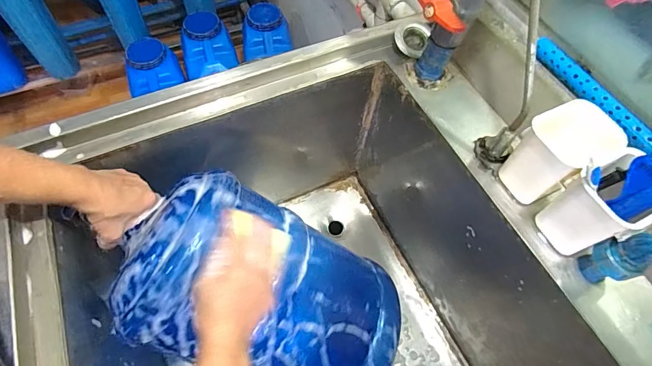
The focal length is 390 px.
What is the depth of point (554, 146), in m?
0.435
